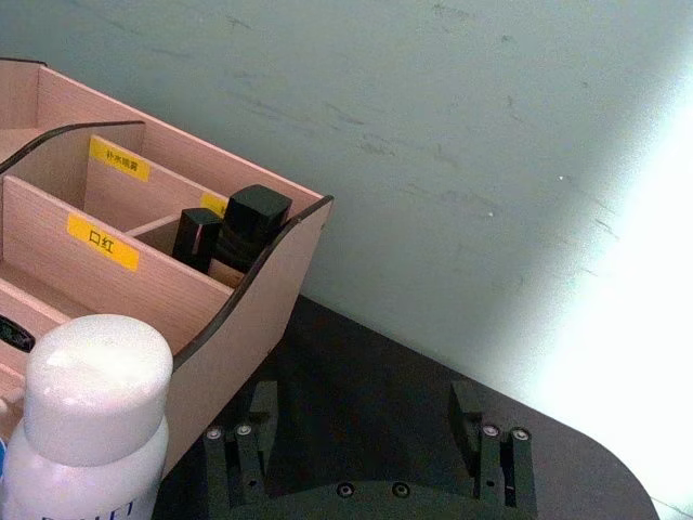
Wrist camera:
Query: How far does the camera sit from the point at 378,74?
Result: ~14.4 inches.
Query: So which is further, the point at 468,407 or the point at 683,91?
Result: The point at 683,91.
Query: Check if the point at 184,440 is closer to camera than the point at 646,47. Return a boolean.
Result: True
